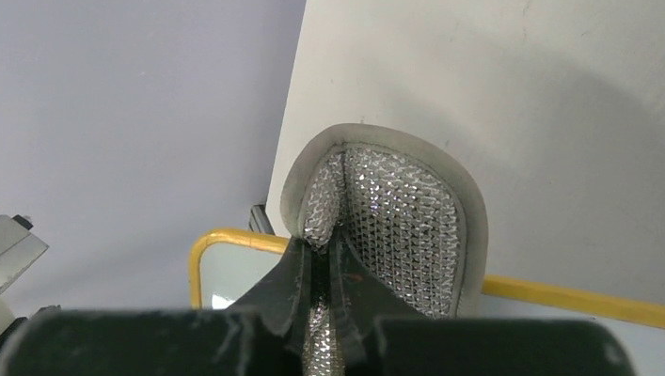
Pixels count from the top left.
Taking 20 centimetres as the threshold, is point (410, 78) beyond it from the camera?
Yes.
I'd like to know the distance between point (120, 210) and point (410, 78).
45 centimetres.
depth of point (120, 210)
55 centimetres.
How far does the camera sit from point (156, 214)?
58 centimetres.
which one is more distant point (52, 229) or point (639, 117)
Point (52, 229).
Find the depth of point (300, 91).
44 centimetres.
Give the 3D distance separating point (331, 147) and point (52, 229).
55 centimetres.
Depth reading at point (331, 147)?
13 centimetres.
